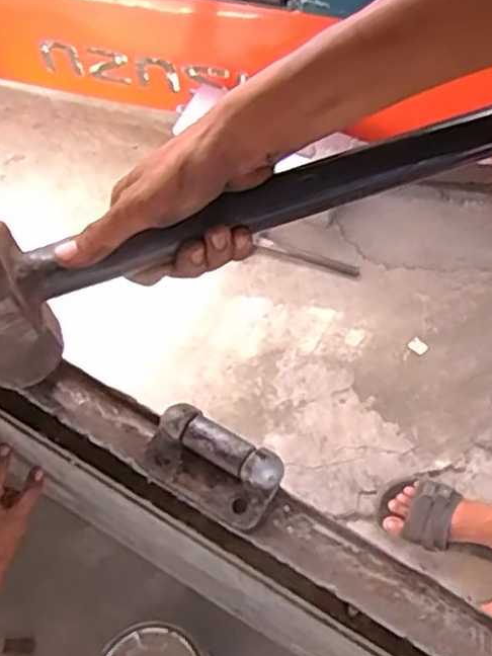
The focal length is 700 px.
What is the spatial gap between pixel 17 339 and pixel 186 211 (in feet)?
0.428

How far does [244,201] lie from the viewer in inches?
17.22

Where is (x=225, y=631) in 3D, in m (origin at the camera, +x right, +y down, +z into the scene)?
(-0.031, 0.501, 1.174)

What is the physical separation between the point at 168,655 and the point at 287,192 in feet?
2.473

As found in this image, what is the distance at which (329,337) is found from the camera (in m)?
1.406

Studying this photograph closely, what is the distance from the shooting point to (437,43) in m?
0.391

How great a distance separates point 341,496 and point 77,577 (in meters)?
0.476

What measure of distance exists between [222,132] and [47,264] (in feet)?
0.431

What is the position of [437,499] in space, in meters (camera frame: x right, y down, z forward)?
(0.323, 0.287, 1.156)

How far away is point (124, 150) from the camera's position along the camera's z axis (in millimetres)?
1683

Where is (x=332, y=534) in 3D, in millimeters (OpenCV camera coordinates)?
(56, 131, 445)

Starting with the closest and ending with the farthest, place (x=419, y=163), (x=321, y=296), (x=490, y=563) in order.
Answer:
1. (x=419, y=163)
2. (x=490, y=563)
3. (x=321, y=296)

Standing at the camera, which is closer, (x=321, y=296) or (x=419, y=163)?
(x=419, y=163)

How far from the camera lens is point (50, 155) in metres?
1.665

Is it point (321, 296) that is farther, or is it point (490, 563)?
point (321, 296)

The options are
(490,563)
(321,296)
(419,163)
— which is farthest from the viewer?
(321,296)

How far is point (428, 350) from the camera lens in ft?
4.475

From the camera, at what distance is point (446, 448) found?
1259 millimetres

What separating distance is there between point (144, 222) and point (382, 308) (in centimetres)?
107.4

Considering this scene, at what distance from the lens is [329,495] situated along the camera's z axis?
4.037 ft

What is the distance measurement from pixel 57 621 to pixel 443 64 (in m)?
1.109

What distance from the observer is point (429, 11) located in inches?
15.13
